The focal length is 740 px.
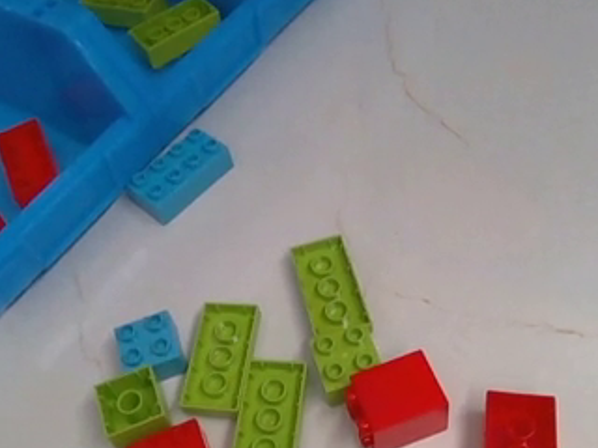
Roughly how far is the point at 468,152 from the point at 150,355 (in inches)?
9.29

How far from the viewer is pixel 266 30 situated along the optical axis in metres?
0.53

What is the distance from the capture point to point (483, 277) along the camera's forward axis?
0.41 meters

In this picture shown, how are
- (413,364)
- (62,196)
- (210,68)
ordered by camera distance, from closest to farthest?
(413,364)
(62,196)
(210,68)

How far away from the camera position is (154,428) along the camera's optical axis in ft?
1.21

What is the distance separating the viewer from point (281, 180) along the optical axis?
48.0 cm

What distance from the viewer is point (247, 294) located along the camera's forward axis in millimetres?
430

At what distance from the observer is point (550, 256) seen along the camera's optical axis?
1.371 feet

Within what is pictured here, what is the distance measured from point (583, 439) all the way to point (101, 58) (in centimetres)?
33.5

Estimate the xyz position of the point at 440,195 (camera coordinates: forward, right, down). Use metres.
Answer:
(0.455, 0.087, -0.018)

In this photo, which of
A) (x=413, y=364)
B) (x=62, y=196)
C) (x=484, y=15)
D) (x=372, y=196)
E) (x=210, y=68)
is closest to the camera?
(x=413, y=364)

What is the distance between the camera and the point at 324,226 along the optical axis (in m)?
0.45

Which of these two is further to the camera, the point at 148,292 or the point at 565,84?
the point at 565,84

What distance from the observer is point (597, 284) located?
403 millimetres

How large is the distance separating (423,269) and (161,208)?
16.5 centimetres

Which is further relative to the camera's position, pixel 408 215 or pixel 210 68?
pixel 210 68

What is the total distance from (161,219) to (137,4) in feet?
0.68

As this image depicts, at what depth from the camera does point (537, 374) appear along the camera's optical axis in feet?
1.23

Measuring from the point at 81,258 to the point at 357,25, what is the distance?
0.893 feet

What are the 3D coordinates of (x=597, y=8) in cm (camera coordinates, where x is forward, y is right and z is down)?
(54.3, 21.7, -15.7)

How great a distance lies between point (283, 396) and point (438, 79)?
0.855 feet

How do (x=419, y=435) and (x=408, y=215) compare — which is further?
(x=408, y=215)

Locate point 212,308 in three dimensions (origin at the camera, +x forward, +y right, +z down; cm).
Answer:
(41.5, -4.9, 4.8)
